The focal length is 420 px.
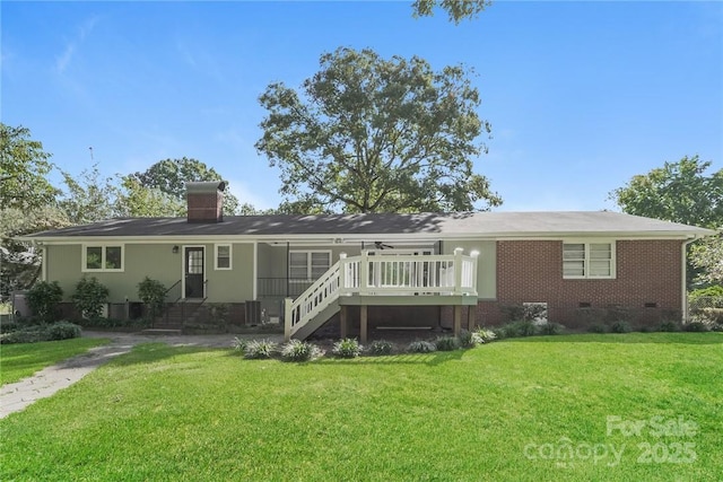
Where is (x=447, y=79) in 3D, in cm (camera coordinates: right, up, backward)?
(525, 982, -2539)

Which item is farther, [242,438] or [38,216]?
[38,216]

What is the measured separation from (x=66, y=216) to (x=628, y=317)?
31.4 metres

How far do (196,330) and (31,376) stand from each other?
522cm

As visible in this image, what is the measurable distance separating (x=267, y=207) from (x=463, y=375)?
4136cm

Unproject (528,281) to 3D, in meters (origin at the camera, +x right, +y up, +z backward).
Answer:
(5.18, -1.26, -12.98)

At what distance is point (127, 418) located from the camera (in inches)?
207

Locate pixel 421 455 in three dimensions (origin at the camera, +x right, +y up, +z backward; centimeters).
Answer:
(63, -223, -434)

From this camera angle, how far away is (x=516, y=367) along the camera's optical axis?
7.24 m

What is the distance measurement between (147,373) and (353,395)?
3884 millimetres

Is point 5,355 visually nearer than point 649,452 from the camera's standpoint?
No

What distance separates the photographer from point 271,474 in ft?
13.2

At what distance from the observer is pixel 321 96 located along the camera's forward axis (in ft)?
84.3

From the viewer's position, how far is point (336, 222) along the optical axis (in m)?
16.4

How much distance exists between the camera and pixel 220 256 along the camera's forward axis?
1480 cm

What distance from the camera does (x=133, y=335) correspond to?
12375mm

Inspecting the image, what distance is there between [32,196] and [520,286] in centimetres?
2444

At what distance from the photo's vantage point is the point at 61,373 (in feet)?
25.6

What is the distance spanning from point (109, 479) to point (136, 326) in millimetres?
11122

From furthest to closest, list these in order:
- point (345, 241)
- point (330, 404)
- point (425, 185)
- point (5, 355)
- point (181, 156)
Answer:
point (181, 156) → point (425, 185) → point (345, 241) → point (5, 355) → point (330, 404)

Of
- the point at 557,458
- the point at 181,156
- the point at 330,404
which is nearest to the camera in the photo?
the point at 557,458

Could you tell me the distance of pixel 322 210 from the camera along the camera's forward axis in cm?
2809

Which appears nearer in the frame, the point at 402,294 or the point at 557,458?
the point at 557,458
